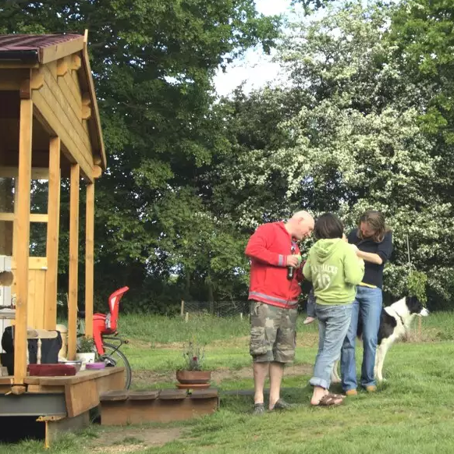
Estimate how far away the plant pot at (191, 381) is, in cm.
990.6
